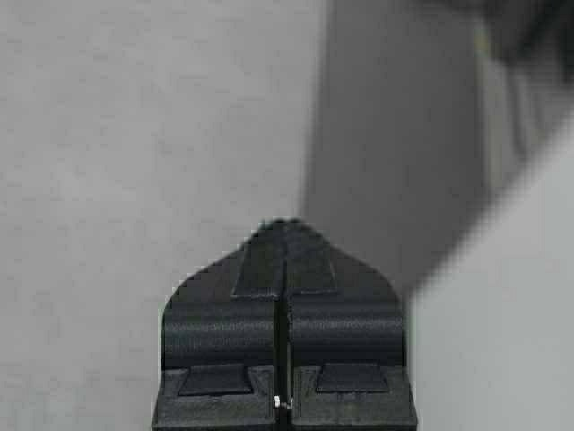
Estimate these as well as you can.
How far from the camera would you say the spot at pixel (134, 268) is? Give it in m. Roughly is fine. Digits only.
1.27
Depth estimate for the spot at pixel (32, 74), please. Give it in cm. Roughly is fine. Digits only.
144
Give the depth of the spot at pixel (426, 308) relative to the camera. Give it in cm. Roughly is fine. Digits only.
111
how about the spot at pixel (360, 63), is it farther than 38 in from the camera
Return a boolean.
true
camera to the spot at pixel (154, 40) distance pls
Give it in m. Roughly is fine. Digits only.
1.60
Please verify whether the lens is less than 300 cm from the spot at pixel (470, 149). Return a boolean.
true
